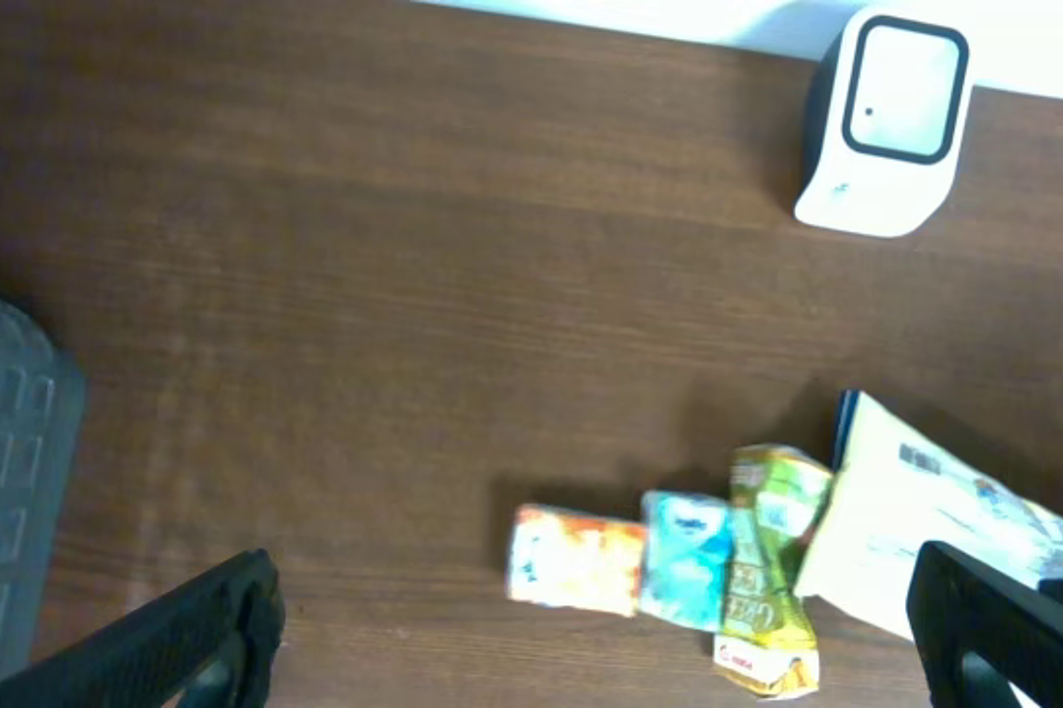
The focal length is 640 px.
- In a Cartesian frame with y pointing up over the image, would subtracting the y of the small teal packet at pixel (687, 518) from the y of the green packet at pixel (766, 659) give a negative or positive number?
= negative
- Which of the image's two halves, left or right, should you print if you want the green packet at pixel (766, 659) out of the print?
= left
